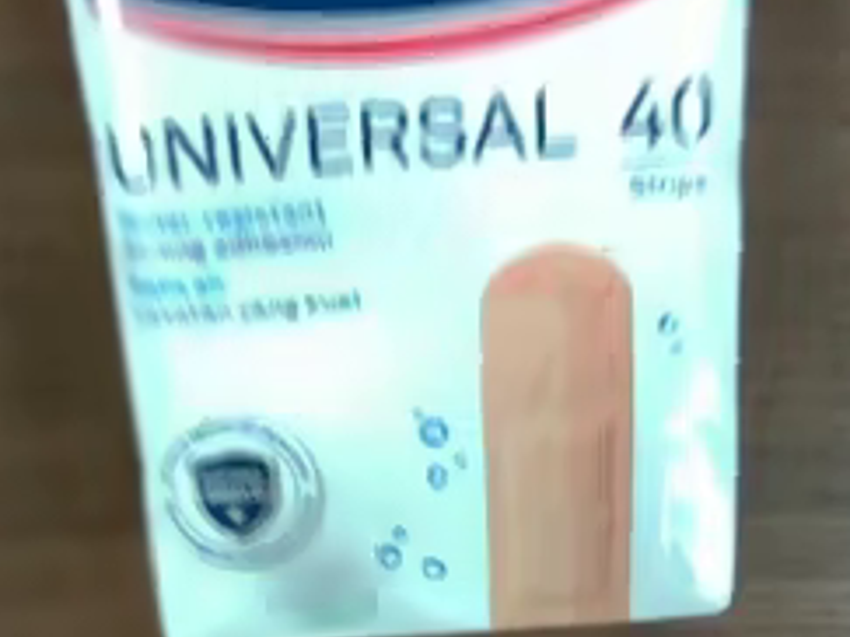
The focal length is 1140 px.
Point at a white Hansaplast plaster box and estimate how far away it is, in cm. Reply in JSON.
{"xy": [414, 222], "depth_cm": 13.8}
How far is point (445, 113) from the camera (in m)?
0.133
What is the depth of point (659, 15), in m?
0.130
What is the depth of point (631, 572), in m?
0.155
